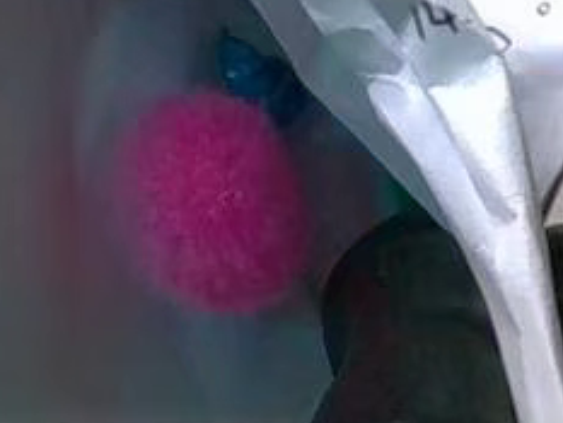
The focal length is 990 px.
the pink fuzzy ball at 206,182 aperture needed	0.02 metres
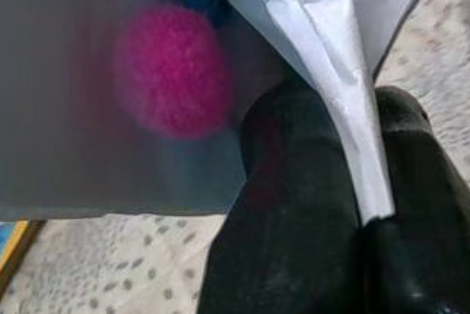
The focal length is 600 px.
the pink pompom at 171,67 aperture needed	0.02 metres
